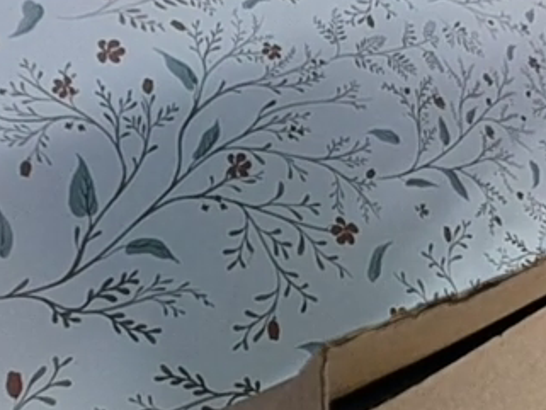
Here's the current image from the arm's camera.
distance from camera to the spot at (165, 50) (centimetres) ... 32
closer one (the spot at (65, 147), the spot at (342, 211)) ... spot at (65, 147)
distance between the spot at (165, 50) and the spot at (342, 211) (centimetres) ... 14
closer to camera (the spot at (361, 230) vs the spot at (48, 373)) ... spot at (48, 373)
